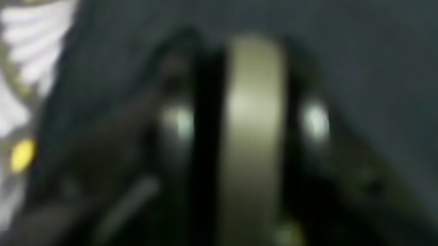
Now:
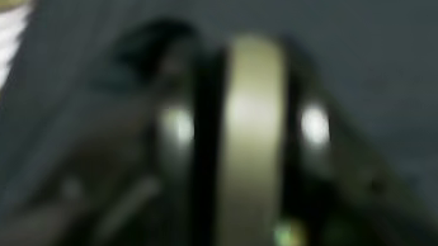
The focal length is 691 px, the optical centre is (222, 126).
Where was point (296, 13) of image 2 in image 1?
out of view
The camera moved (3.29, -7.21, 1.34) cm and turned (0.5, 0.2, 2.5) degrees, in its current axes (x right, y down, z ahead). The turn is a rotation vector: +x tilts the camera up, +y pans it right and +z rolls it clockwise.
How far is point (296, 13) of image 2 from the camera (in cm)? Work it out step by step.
In image 1: out of view, so can't triangulate
Estimated depth ≈ 16.6 cm
